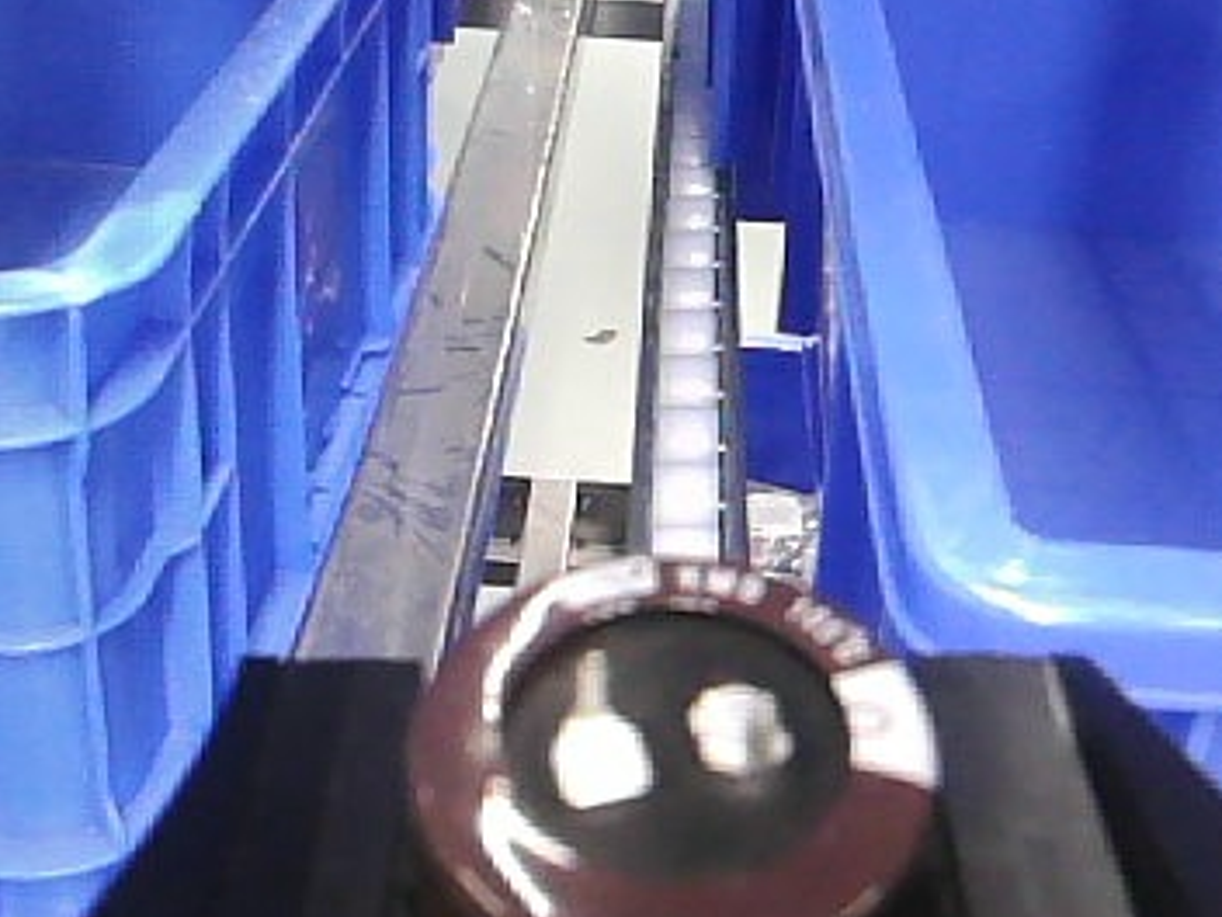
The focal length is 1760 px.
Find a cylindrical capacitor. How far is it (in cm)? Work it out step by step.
Position in the image: (668, 762)
Edge pixels: (425, 882), (904, 882)
Apparent size = 904 − 425 = 479 px
Real size ≈ 2.3 cm
Distance from the camera = focal length × real size ÷ apparent size = 1760 × 2.3 ÷ 479 = 8.5 cm
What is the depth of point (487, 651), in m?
0.096
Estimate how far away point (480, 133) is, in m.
0.716
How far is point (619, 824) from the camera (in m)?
0.085
